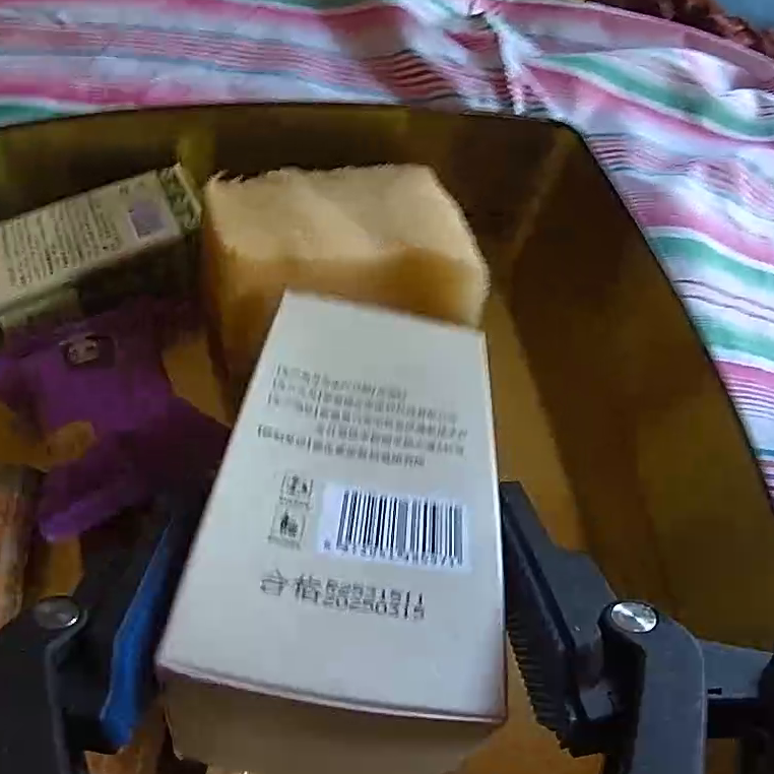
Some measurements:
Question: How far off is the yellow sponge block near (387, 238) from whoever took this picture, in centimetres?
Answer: 16.0 cm from the camera.

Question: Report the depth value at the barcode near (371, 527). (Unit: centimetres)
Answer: Close to 9.3 cm.

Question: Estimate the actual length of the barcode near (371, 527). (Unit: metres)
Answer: Maybe 0.023 m.

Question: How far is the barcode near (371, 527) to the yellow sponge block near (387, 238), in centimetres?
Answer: I'd say 8.6 cm.

